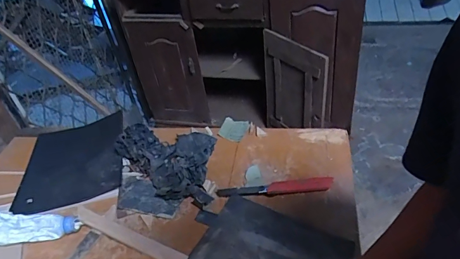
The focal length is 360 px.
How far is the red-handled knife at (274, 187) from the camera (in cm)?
72.7
